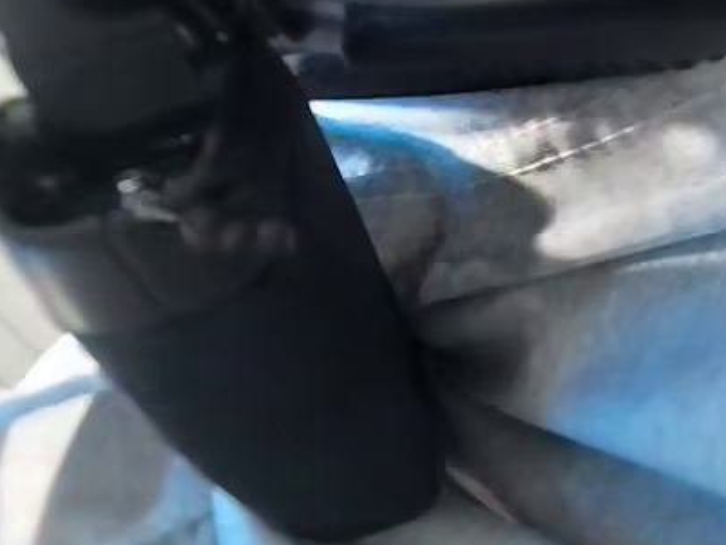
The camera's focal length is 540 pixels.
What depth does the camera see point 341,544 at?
It's 8.4 centimeters away.

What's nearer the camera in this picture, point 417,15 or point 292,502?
Point 417,15 is closer to the camera.

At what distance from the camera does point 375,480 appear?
About 8.0 centimeters from the camera.

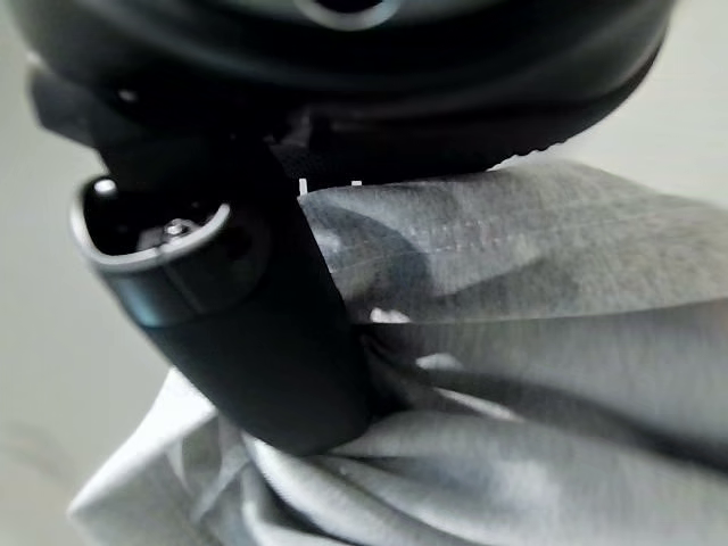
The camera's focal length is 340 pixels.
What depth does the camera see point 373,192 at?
It's 8.7 centimeters away.

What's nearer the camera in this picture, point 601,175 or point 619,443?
Point 619,443 is closer to the camera.

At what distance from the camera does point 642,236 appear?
About 8.5 centimeters from the camera.

